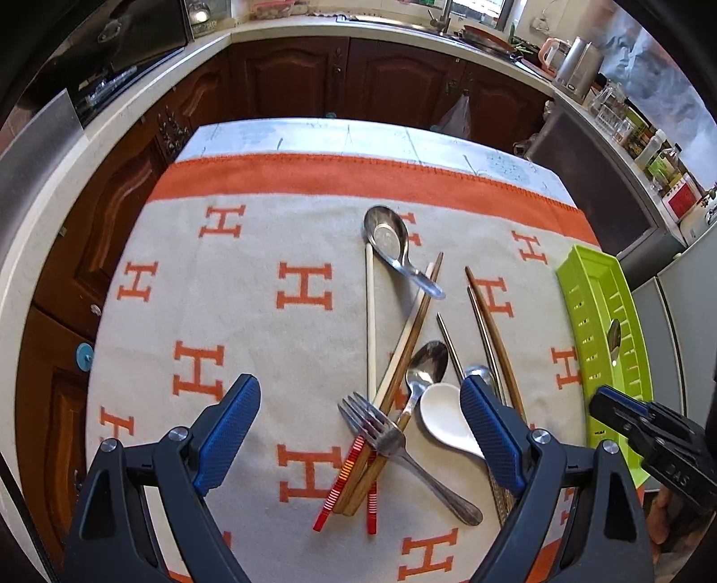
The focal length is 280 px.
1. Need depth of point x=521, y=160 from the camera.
39.0 centimeters or so.
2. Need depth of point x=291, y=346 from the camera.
20.3 centimeters or so.
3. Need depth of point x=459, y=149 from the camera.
36.0 centimeters or so.
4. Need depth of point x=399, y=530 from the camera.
15.1 centimeters or so.
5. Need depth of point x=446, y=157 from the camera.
34.3 centimeters or so.
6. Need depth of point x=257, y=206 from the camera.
25.7 centimeters or so.
